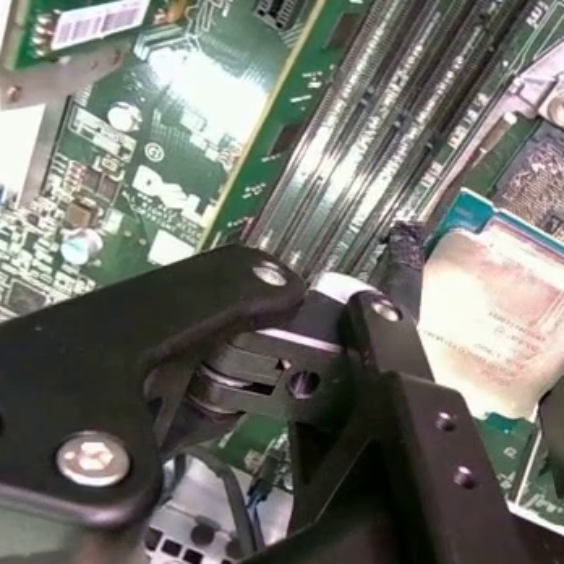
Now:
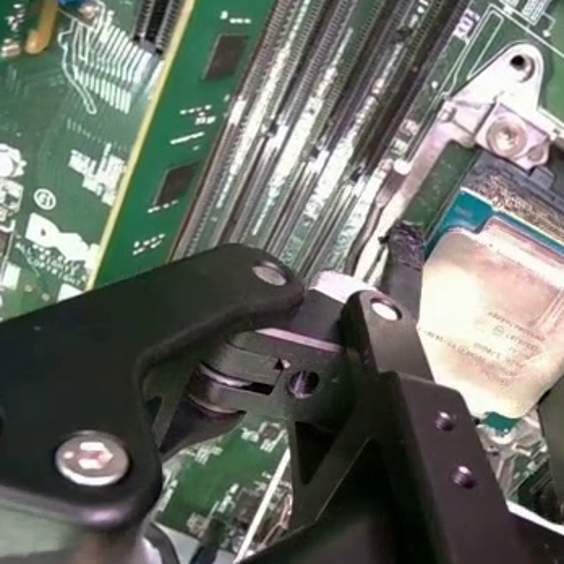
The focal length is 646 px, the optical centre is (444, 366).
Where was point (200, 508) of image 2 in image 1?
[258, 443]
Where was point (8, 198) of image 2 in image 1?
[122, 150]
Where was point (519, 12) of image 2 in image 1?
out of view
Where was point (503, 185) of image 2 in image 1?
[557, 152]
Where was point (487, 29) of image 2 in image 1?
[553, 18]
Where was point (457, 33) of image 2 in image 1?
[529, 20]
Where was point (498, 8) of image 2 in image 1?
out of view
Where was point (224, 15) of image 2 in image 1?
out of view
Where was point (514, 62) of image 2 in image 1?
out of view
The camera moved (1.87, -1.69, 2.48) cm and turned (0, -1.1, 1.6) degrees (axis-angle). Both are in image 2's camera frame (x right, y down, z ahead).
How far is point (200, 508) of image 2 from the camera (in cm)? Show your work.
Same point in image 1: (258, 443)
Lens distortion: small
Corrected for the turn = (258, 443) rotated by (0, 1.1, -1.6) degrees = (274, 448)
Disparity in x = 274 - 200 = 74 px
Pixels from centre = 274 - 444 = -170 px
Depth = (focal length × move right - pixels from centre × move ahead) / disparity = (646 × 1.87 - (-170) × 2.48) / 74 = (1208.02 - (-421.6)) / 74 = 1629.62 / 74 = 22.0 cm
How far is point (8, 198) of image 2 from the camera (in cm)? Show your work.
Same point in image 1: (122, 150)
Lens distortion: too large to triangulate
Estimated depth ≈ 15.9 cm
